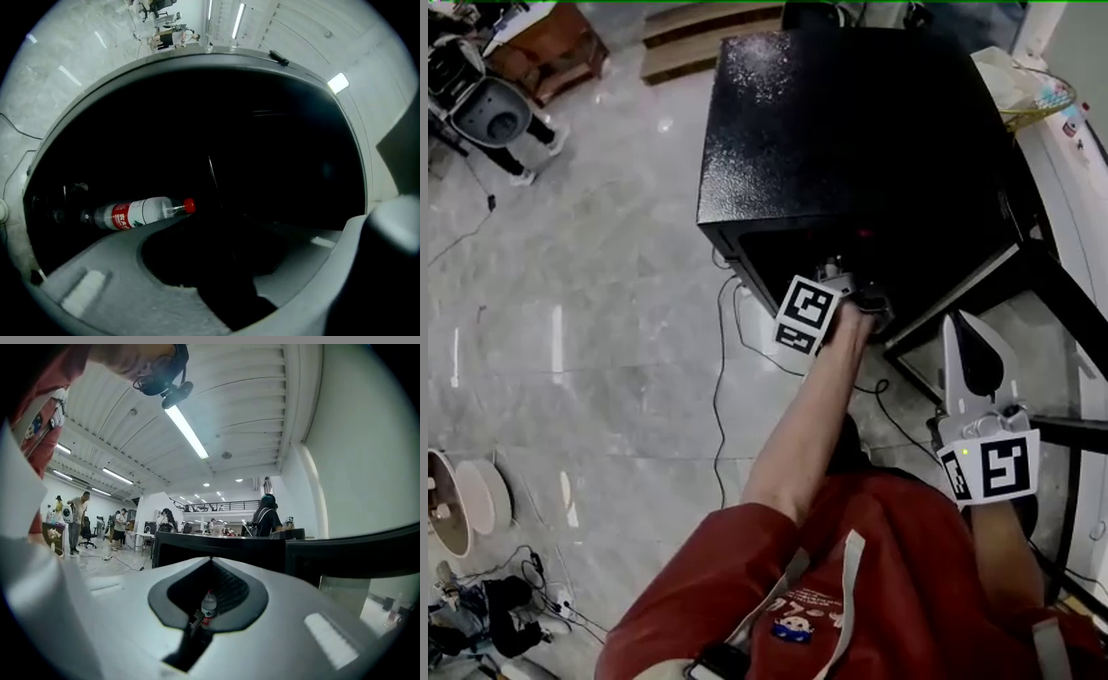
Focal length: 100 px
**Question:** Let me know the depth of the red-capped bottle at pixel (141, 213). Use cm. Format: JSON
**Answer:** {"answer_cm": 15.0}

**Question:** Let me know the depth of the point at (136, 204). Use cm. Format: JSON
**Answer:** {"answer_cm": 15.9}

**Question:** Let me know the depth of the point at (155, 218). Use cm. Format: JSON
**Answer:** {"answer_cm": 15.2}

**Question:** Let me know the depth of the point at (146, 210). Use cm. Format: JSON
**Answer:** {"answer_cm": 15.3}

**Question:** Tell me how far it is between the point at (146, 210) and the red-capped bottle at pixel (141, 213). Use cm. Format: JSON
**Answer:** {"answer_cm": 1.2}

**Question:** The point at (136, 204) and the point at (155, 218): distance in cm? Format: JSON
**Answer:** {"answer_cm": 5.0}

